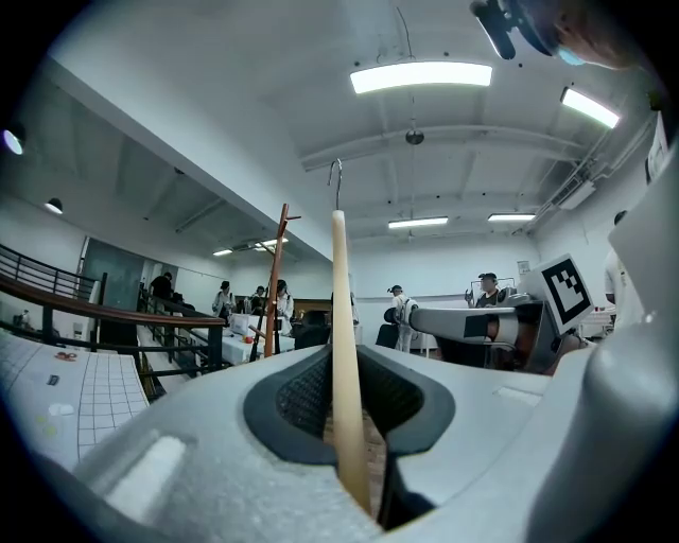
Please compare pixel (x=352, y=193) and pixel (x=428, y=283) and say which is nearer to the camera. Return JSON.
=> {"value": "pixel (x=352, y=193)"}
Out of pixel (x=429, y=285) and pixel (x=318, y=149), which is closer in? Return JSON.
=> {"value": "pixel (x=318, y=149)"}
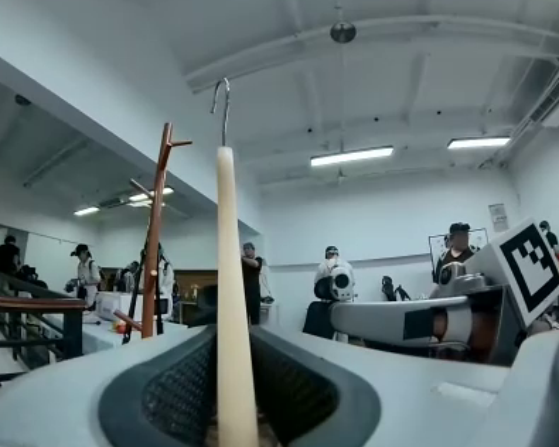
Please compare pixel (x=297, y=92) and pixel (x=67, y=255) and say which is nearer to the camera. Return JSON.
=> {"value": "pixel (x=297, y=92)"}
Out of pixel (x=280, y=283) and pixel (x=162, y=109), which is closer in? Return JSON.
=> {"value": "pixel (x=162, y=109)"}
